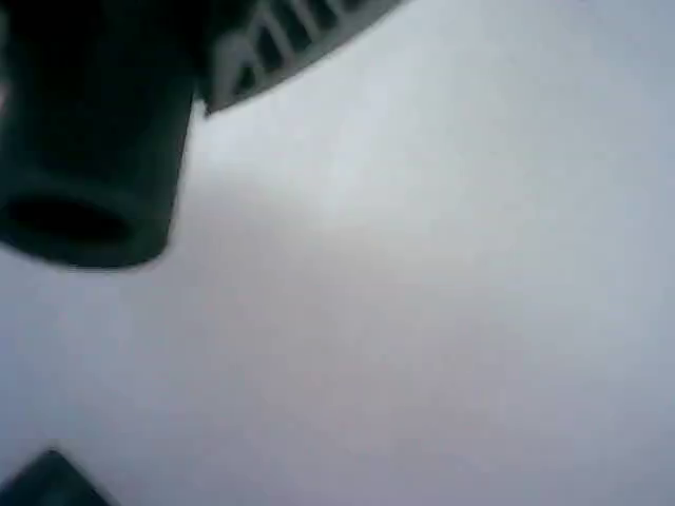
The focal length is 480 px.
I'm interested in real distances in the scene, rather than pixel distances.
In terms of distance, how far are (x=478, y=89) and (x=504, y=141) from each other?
1.8cm

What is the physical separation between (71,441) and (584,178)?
0.206 metres

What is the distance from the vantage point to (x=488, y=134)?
14.8cm

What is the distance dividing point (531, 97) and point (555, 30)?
0.019 m

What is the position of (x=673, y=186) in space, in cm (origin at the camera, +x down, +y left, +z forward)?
(-1.9, -10.8, 15.1)

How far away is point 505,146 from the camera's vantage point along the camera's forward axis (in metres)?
0.149

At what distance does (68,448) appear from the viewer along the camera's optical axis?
186 mm

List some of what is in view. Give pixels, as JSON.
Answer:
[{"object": "black sleeve", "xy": [90, 158]}]

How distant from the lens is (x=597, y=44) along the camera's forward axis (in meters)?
0.140

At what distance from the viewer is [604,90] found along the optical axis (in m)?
0.143

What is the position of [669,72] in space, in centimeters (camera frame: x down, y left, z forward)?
(-5.1, -10.0, 14.1)

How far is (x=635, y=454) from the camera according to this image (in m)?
0.181

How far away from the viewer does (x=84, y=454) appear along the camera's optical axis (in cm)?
18.6

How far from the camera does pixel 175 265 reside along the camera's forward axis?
162 mm

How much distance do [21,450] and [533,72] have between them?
22.7 centimetres
